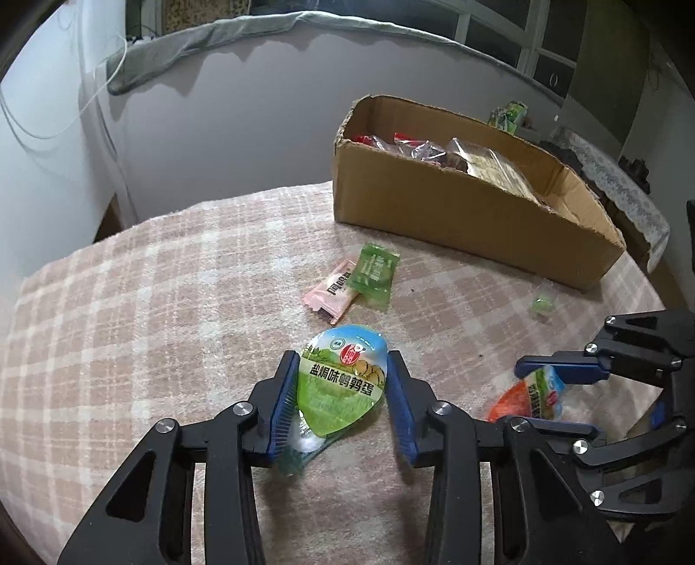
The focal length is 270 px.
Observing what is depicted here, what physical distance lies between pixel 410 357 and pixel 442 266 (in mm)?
73

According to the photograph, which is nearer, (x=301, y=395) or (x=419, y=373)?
(x=301, y=395)

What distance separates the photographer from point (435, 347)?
138 millimetres

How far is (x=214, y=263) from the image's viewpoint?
0.520 feet

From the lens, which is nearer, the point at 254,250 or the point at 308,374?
the point at 308,374

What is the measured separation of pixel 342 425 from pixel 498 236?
15.4 centimetres

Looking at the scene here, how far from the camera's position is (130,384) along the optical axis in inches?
4.14

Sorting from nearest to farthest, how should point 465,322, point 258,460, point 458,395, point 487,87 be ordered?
1. point 258,460
2. point 458,395
3. point 465,322
4. point 487,87

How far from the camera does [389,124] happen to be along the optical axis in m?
0.258

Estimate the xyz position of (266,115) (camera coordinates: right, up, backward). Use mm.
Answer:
(-164, 377, -477)

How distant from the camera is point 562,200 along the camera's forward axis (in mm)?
228

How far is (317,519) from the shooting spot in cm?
8.2

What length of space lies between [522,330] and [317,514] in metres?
0.161

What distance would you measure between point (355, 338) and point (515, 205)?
126 millimetres

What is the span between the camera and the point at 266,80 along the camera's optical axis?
0.413 metres

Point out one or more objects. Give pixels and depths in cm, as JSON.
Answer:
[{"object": "pink-and-white plaid-covered table", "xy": [153, 305], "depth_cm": 13.5}, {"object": "flat green square packet", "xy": [373, 272], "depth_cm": 15.5}, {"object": "open brown cardboard box", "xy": [455, 217], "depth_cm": 15.8}, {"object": "pink sachet", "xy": [332, 292], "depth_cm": 14.7}]

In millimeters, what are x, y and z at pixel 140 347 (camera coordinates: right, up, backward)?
(-115, -33, -119)

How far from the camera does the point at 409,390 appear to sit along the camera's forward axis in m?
0.089
